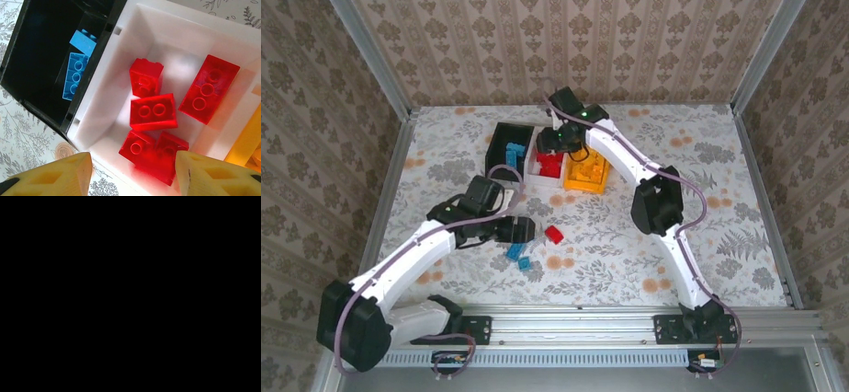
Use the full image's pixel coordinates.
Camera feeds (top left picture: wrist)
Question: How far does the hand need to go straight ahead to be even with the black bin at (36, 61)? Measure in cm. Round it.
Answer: 14 centimeters from the fingertips.

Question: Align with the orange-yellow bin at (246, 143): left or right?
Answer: I'm going with right.

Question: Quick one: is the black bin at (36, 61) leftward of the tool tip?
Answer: Yes

